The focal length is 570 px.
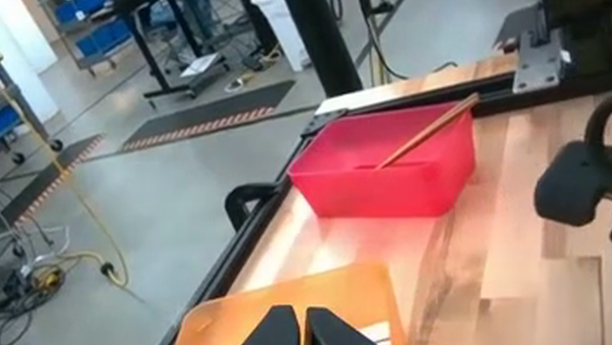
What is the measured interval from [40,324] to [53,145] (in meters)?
2.958

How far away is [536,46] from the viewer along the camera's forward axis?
787 mm

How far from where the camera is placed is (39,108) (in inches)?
218.64

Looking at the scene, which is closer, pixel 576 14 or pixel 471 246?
pixel 471 246

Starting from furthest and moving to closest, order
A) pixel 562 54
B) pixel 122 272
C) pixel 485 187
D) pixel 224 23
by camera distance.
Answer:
1. pixel 224 23
2. pixel 122 272
3. pixel 562 54
4. pixel 485 187

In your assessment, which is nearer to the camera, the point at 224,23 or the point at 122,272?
the point at 122,272

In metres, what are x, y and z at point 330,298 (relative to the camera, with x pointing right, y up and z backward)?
(0.020, -0.107, -0.475)

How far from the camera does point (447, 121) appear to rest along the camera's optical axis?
0.628 m

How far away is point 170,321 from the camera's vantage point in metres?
2.163

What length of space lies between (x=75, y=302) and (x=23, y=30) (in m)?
4.383

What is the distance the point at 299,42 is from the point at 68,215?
192.0cm

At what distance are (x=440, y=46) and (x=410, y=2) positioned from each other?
1.068 meters

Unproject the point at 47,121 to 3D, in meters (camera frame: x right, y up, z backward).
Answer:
(-2.593, 0.519, -5.510)

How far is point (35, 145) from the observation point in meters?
5.153

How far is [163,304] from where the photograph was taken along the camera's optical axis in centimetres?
229.5

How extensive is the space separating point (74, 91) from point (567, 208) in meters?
6.231

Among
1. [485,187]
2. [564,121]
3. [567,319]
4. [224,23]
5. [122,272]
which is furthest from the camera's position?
[224,23]

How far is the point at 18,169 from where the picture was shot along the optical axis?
185.91 inches

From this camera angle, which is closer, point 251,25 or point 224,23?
point 251,25

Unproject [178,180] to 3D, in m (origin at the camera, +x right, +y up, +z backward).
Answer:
(-0.767, -0.049, -3.345)

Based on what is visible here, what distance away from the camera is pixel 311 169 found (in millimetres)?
698

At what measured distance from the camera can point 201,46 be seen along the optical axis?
16.454 feet

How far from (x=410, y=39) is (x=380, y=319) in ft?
11.206
